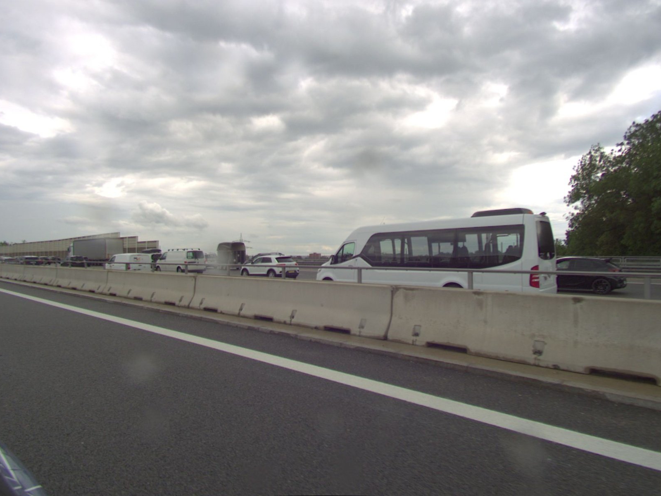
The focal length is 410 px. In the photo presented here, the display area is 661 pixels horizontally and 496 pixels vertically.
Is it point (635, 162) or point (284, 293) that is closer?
point (284, 293)

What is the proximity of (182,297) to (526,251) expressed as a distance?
29.9 feet

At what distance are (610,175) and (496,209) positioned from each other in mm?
40432

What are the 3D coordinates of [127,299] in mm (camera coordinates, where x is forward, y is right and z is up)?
(12829, -6335, -1546)

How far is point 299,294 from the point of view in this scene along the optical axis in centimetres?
787

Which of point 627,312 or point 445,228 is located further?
point 445,228

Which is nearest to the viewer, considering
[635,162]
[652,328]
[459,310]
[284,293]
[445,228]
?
[652,328]

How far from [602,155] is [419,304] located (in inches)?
2089

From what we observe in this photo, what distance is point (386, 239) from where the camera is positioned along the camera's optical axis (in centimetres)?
1478

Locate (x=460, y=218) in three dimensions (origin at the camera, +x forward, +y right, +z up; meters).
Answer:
(12.26, 3.86, 0.86)

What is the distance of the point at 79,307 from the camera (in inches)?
449

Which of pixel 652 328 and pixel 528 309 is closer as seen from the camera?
pixel 652 328

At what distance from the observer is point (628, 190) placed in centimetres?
4127

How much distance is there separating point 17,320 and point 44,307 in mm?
2751

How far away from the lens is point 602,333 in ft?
15.3

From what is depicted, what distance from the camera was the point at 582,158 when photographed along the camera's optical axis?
51.9 meters

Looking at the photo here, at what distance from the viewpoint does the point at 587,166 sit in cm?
4920

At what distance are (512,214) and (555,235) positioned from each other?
4.02 ft

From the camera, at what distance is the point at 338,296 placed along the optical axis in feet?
23.8

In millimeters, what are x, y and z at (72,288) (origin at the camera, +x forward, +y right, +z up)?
(16594, -10453, -1587)

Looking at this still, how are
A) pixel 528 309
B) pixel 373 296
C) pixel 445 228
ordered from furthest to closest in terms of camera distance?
pixel 445 228 → pixel 373 296 → pixel 528 309

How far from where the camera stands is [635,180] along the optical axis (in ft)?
134

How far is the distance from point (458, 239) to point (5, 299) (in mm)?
15770
